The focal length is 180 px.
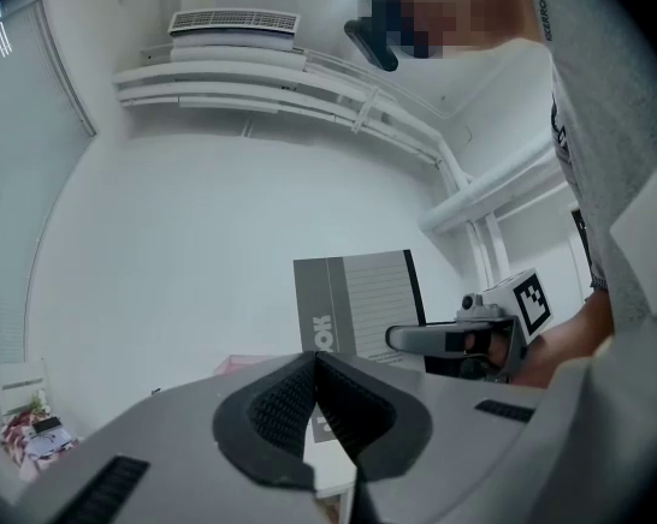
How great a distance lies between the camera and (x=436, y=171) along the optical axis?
71.47 inches

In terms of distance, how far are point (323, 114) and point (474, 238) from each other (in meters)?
1.605

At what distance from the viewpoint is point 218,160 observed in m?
1.083

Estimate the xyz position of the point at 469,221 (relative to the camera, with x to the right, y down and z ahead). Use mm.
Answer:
(1228, -346, 1364)

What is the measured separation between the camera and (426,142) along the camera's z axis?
1.555 metres

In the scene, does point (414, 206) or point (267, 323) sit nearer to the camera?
point (267, 323)

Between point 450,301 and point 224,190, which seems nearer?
point 224,190

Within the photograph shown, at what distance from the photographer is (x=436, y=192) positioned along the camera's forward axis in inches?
71.67

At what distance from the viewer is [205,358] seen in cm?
71.8

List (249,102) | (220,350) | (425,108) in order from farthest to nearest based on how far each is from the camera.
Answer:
(425,108)
(249,102)
(220,350)

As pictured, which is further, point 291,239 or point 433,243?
point 433,243

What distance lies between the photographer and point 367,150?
1.681m

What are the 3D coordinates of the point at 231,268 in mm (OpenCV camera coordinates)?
(-528, 36, 910)

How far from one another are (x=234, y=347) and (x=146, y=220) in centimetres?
93.7

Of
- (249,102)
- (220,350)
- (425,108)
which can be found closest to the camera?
(220,350)

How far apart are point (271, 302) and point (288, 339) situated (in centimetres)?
22.1

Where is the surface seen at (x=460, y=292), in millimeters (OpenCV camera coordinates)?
(1249, 286, 1529)

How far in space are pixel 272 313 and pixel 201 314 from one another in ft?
1.227

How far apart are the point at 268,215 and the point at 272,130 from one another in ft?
3.028

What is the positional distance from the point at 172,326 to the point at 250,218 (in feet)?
2.482

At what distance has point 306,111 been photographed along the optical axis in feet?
3.856

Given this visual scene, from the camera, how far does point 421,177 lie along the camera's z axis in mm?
1891

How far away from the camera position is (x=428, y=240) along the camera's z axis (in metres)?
1.561
